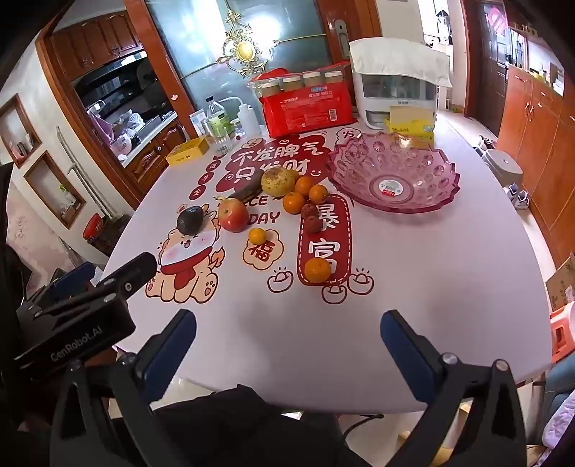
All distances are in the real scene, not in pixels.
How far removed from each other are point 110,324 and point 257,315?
0.904 ft

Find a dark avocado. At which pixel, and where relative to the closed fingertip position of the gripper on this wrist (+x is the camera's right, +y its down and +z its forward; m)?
(189, 219), offset (-0.226, -0.100, 0.334)

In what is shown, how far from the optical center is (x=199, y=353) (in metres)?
0.317

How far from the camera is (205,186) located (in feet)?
1.987

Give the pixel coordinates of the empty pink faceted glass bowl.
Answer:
(442, 168)

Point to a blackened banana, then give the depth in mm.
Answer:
[248,192], 490 mm

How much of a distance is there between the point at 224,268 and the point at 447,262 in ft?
1.333

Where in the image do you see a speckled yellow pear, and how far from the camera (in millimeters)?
[277, 181], 441 millimeters

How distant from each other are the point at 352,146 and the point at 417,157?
0.515 feet

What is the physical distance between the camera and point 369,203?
327 millimetres

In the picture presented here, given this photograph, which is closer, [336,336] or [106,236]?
[336,336]

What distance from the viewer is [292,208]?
42.6cm

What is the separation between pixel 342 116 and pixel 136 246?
76.0cm

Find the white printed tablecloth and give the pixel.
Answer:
[431,287]

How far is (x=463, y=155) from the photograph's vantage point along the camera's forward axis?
1.427 feet

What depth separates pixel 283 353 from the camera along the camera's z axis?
0.293 m

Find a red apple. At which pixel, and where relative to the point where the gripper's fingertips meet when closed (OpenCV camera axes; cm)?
[233,214], offset (-11.1, -10.1, 29.4)

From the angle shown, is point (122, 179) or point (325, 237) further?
point (122, 179)

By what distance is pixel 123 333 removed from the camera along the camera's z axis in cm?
7.7

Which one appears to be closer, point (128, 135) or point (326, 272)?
point (326, 272)

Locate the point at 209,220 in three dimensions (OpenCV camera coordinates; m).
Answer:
(-0.191, -0.066, 0.505)

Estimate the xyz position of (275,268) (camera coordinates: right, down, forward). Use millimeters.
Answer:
(-22, 37, 381)

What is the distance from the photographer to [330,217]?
418 millimetres
